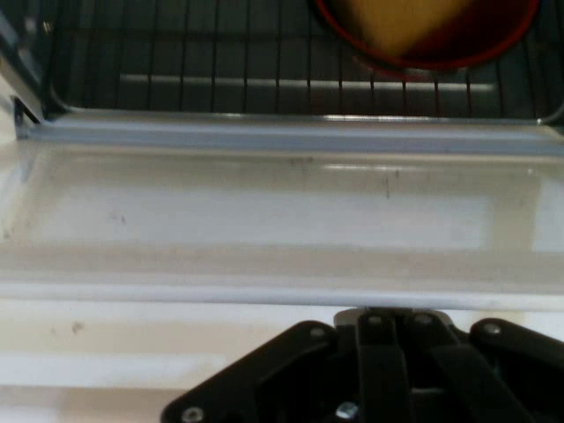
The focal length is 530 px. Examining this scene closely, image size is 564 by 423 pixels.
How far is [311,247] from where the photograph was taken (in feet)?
1.326

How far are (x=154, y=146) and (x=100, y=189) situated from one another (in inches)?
2.36

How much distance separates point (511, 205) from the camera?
0.415m

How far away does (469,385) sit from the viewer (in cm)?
10.3

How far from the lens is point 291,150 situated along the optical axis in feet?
1.273

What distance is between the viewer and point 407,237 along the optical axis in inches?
16.00

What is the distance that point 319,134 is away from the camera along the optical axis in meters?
0.374

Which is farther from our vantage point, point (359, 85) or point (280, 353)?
point (359, 85)

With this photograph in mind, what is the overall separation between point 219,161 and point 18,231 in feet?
0.519

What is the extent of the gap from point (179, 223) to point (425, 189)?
19.2 centimetres

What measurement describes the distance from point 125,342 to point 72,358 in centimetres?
3.7

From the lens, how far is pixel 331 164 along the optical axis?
1.366 feet

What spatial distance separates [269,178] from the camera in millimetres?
419

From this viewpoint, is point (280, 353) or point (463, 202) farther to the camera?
point (463, 202)

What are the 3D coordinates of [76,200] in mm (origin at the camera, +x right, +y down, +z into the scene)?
(-158, -8, 411)

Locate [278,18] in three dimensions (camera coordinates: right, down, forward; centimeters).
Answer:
(-0.3, -16.5, 46.0)

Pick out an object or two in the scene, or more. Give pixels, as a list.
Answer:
- wire rack (221, 62)
- red dish (432, 40)
